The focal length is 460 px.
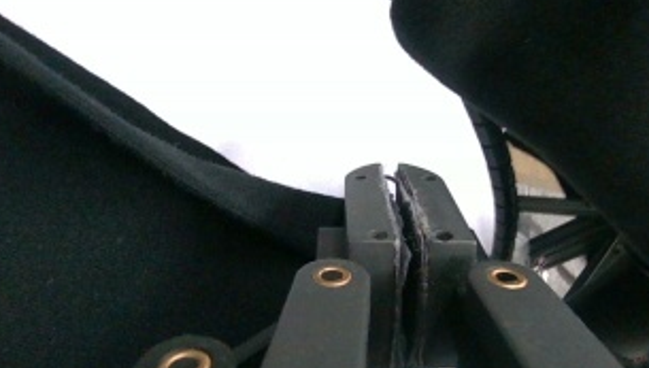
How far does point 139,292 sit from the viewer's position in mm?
126

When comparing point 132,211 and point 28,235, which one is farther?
point 132,211

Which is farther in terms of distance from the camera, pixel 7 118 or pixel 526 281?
pixel 7 118

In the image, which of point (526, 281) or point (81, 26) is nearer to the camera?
point (526, 281)

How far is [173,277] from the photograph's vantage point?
0.137 m

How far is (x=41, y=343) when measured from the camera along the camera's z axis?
101 millimetres

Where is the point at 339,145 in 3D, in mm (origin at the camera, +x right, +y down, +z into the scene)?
(7, -18, 215)

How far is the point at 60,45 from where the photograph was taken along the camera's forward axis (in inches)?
6.45

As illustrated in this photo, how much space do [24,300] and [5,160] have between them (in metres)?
0.039

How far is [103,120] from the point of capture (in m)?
0.142

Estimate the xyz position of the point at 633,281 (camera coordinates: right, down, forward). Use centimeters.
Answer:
(20.7, 6.6, 29.8)

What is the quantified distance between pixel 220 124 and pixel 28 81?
67mm

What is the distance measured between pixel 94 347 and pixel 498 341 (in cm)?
9.2

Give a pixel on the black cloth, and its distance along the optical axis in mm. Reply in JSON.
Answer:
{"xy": [58, 271], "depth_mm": 113}

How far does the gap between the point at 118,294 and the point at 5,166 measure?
0.139ft

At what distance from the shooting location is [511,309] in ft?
0.211

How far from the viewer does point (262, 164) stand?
0.188 m

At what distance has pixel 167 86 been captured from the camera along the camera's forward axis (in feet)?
0.591
